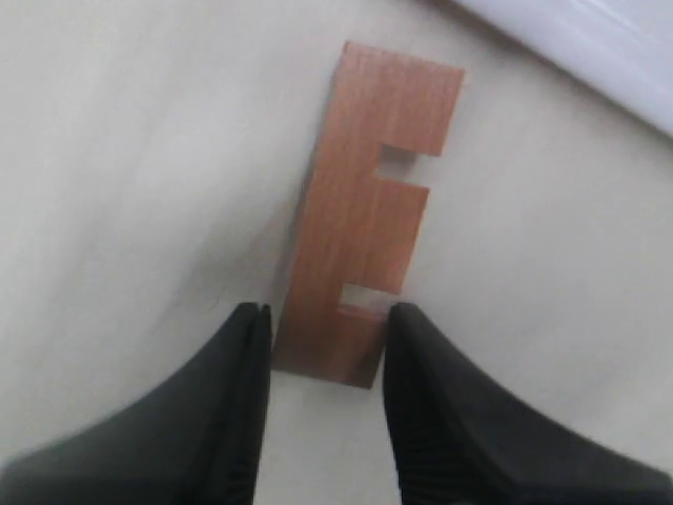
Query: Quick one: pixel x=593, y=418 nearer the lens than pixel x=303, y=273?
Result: Nope
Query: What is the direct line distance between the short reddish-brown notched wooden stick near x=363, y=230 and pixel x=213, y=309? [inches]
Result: About 1.9 in
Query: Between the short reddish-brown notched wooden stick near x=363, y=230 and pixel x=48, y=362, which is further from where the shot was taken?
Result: Pixel x=48, y=362
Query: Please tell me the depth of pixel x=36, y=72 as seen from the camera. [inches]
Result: About 4.7 in
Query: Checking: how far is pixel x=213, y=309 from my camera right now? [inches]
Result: About 5.4 in
